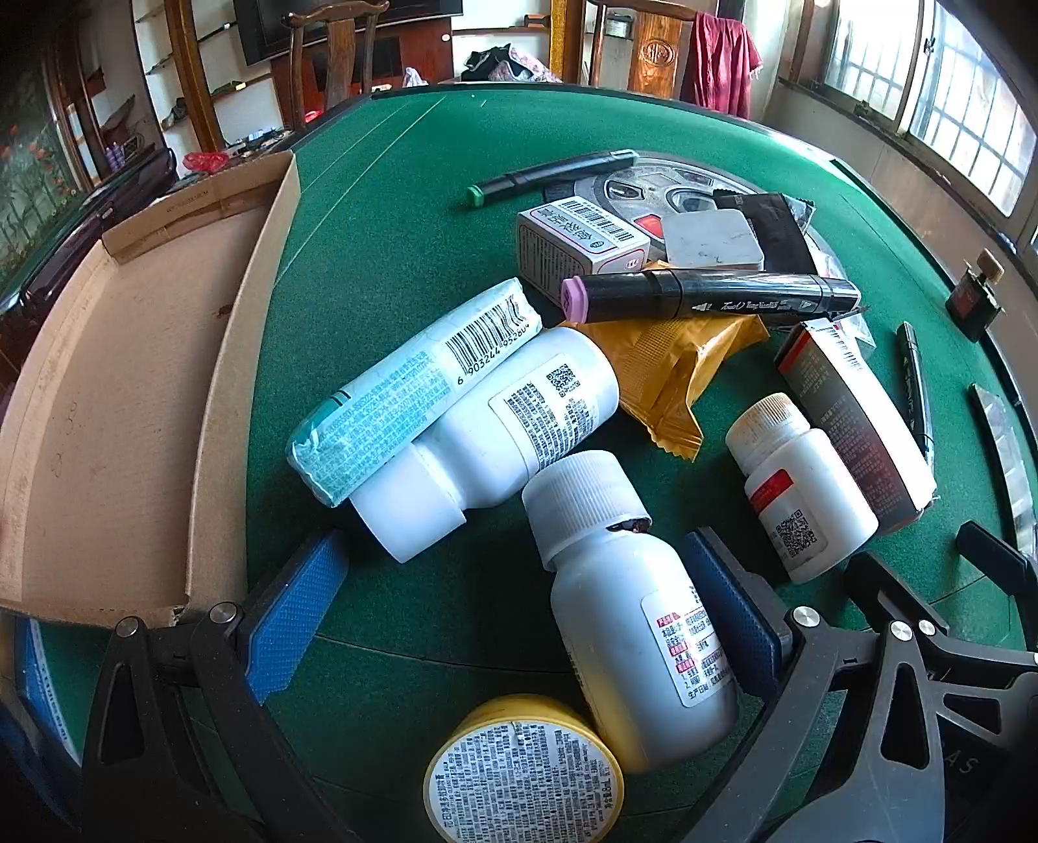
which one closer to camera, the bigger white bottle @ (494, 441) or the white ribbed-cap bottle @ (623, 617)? The white ribbed-cap bottle.
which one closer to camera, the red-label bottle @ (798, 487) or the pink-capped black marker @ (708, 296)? The red-label bottle.
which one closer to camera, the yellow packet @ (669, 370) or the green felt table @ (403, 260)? The yellow packet.
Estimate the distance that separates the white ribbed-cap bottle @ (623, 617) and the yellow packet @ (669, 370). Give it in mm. 79 millimetres.
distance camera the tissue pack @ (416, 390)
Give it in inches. 4 inches.
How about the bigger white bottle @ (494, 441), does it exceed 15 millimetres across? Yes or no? Yes.
